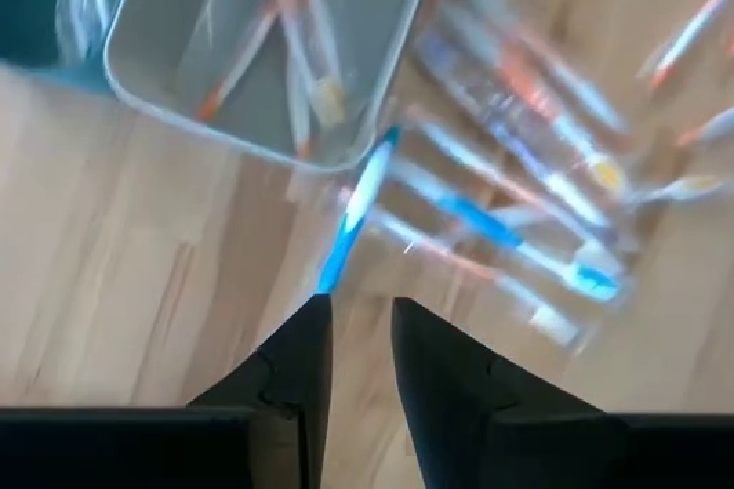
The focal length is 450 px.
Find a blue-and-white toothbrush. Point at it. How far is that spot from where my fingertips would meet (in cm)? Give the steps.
Where the fingertips would meet: pixel (361, 322), depth ≈ 11.0 cm
Blue-and-white toothbrush: pixel (585, 281), depth ≈ 27.6 cm
Ahead = object depth − fingertip depth = 27.6 − 11.0 = 16.6 cm
Right of the fingertips ≈ 15.5 cm
Down from the fingertips ≈ 0.4 cm
Straight-line distance = √(ahead² + right² + down²) = √(16.6² + 15.5² + 0.4²) = 22.7 cm
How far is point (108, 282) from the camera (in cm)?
29.0
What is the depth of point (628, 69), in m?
0.30
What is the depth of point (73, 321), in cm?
29.0
